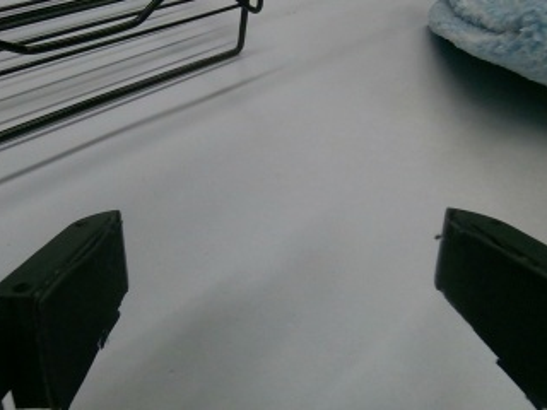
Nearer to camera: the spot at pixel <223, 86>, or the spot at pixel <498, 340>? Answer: The spot at pixel <498, 340>.
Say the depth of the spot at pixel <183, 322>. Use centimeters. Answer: 12.8 centimetres.
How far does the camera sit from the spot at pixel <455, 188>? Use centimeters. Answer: 18.6 centimetres.
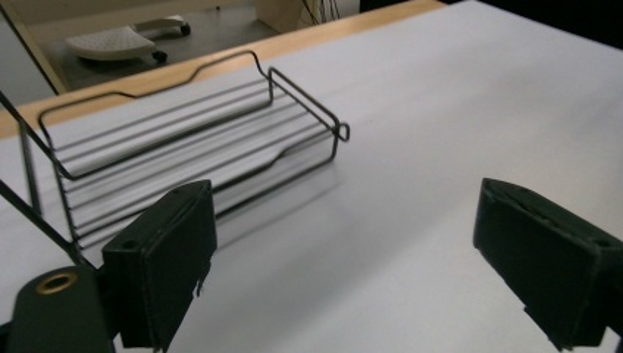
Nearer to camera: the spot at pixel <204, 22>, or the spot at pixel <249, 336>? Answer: The spot at pixel <249, 336>.
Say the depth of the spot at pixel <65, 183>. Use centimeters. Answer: 25.8 centimetres.
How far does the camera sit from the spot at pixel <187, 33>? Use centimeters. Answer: 186.8 centimetres.
